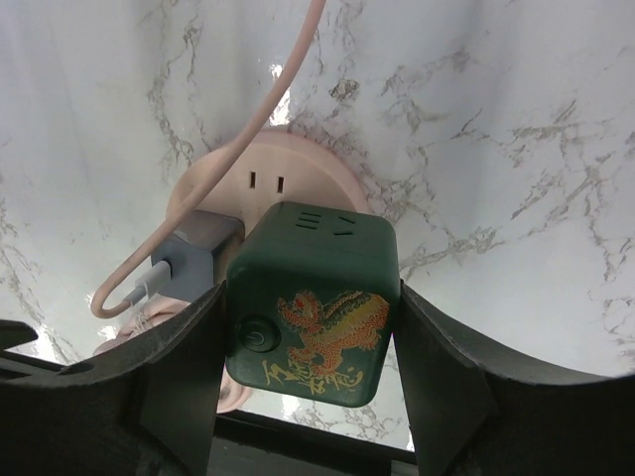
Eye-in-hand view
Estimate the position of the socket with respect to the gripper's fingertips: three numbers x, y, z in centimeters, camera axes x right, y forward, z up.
(-1.2, 2.1, 5.3)
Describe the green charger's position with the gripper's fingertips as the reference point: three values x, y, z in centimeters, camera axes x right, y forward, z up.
(0.1, -2.8, 1.0)
